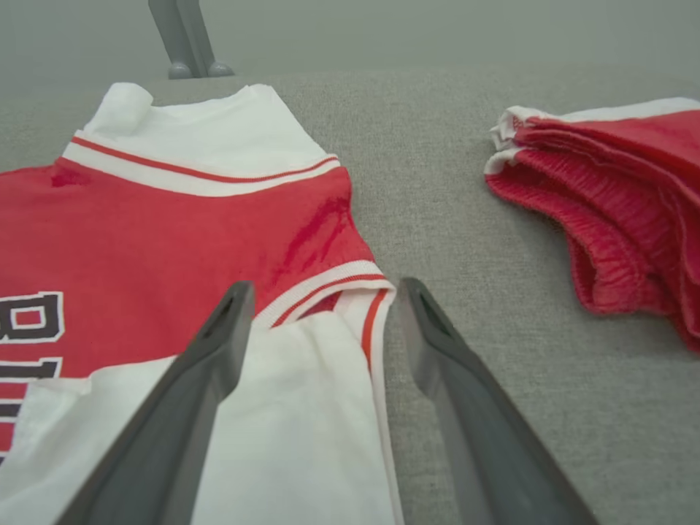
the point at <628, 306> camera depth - 15 centimeters
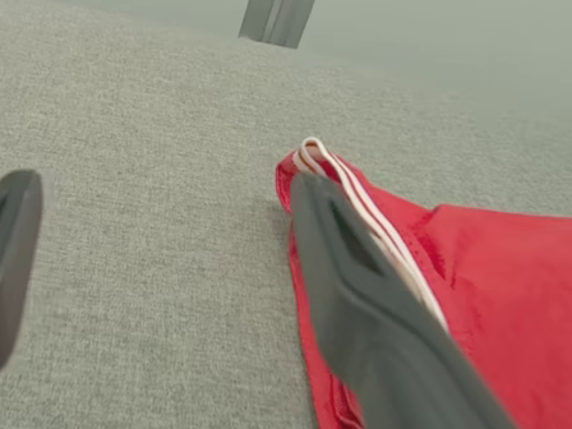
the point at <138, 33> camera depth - 42 centimeters
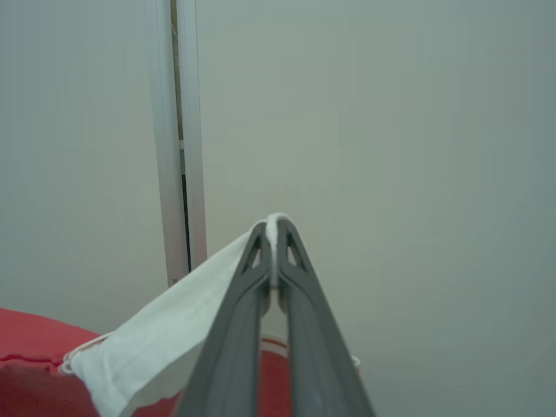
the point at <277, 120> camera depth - 48 centimeters
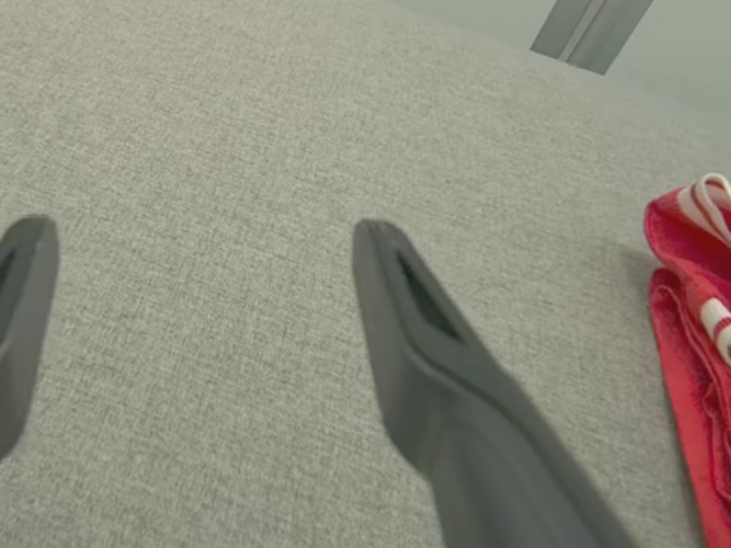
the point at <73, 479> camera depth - 18 centimeters
